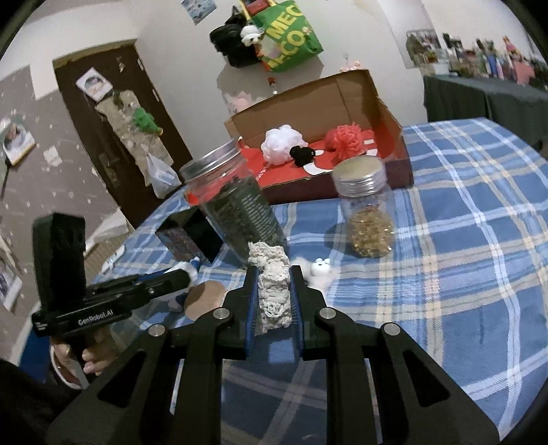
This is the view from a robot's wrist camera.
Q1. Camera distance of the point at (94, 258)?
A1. I'd estimate 86.5 centimetres.

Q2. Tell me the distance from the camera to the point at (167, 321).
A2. The camera is 20.4 centimetres from the point at (167, 321).

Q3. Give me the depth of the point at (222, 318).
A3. Roughly 7.4 centimetres.

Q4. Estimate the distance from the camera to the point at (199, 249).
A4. The point at (199, 249) sits about 25.3 centimetres away.

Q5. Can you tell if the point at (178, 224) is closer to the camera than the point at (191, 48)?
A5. yes

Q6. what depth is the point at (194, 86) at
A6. Close to 128.7 centimetres.

